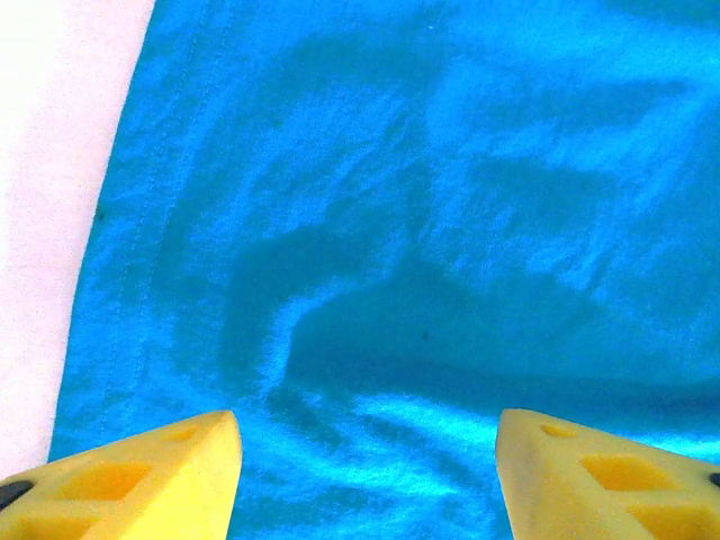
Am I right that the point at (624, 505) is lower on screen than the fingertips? yes
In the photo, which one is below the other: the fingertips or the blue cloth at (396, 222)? the fingertips
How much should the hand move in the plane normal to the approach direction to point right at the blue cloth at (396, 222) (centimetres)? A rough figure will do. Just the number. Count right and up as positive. [1, 3]
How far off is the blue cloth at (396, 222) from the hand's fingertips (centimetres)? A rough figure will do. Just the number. 6
